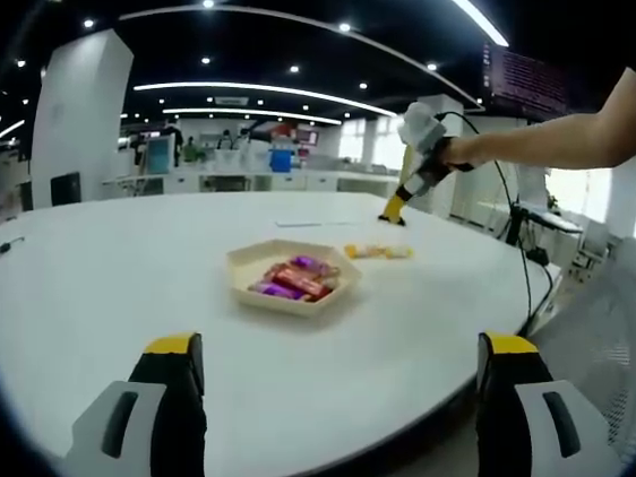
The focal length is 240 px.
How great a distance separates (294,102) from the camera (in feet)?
16.830

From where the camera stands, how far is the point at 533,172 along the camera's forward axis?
2.230ft

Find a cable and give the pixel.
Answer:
[522, 262]

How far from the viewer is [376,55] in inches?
109.91

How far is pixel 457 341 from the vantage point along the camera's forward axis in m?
0.246

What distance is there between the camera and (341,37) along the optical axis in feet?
7.977

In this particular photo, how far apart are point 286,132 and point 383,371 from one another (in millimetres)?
5654

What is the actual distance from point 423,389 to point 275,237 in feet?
1.521

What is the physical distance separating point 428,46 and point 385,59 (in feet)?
2.711

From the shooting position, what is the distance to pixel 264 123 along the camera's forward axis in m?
5.337

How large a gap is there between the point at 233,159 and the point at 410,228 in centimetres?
208.7

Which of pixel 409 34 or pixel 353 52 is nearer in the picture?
pixel 409 34

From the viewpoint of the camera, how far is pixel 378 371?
212mm

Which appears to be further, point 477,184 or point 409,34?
point 477,184

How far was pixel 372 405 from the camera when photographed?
0.561 ft

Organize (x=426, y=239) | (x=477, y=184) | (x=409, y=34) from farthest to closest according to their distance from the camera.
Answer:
(x=477, y=184) → (x=409, y=34) → (x=426, y=239)

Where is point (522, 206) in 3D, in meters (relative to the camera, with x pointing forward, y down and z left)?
(0.660, -0.119, -0.775)

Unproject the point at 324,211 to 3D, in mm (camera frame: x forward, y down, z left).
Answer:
(874, -97, -22)
